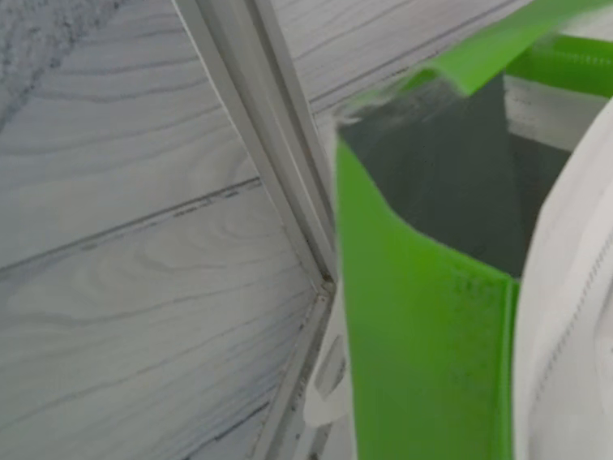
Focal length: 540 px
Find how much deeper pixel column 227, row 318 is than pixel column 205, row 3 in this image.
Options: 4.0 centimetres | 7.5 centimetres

7.5 centimetres

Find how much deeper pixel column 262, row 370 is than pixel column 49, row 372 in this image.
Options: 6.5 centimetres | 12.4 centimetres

12.4 centimetres

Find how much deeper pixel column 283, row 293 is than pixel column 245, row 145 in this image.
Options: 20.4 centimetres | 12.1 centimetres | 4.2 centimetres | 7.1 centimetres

7.1 centimetres

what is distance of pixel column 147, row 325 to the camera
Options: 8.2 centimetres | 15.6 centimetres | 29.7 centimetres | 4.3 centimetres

29.7 centimetres

